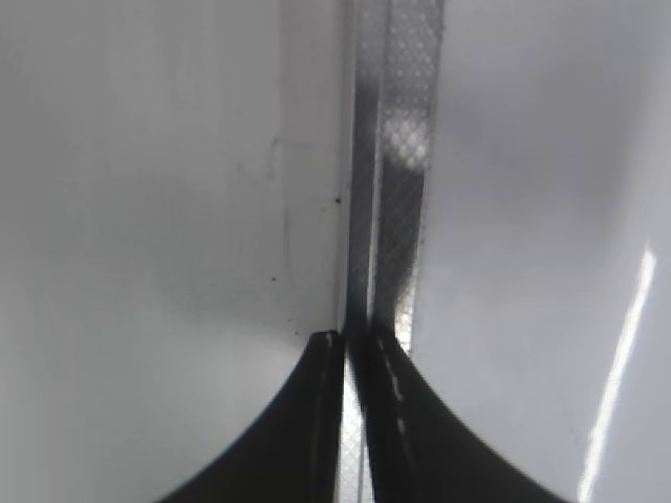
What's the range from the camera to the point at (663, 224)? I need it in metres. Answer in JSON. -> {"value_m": 0.115}
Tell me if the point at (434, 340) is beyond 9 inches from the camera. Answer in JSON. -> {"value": false}
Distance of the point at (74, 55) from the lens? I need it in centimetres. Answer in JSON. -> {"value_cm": 9.8}
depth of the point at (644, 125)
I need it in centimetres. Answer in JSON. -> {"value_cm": 10.6}
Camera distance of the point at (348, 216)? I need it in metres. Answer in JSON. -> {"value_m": 0.110}
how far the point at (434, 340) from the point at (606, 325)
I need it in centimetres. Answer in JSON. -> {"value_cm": 4.1}
